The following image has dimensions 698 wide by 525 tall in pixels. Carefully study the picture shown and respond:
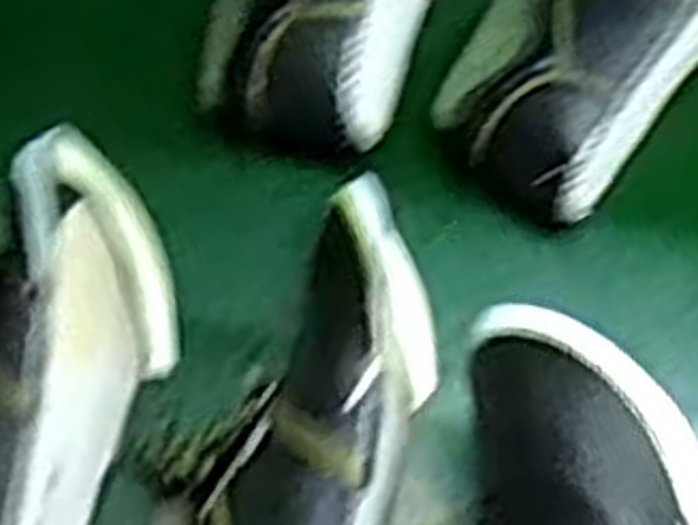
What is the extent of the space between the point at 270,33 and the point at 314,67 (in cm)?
4.2

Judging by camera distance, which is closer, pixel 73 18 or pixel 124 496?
pixel 124 496

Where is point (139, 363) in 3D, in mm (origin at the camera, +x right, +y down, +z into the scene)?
(-116, 56, 783)

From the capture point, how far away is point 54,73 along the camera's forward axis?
1026mm

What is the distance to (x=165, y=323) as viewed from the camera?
0.80m

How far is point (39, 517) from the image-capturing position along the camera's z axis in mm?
700

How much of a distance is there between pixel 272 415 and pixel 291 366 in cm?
2.7

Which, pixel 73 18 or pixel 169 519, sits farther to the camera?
pixel 73 18

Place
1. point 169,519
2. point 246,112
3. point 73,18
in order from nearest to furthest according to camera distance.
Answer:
point 169,519, point 246,112, point 73,18

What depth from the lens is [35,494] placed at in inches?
27.48

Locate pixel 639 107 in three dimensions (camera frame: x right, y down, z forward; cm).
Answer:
(16.4, -8.7, 77.8)

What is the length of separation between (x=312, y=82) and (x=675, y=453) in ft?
0.99

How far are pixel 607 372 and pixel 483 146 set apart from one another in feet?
0.73

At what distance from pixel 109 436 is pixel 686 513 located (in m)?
0.32

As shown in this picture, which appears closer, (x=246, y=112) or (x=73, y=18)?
(x=246, y=112)

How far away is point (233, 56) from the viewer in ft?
2.67

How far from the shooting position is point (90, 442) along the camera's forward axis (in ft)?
2.43

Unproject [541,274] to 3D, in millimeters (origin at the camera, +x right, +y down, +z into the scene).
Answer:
(112, 7, 807)

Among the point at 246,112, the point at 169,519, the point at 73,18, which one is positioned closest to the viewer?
the point at 169,519

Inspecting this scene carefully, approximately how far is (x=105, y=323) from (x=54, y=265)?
62 millimetres

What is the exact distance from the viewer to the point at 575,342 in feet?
2.05

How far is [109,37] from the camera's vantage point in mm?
1030

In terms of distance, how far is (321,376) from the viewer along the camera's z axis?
27.66 inches
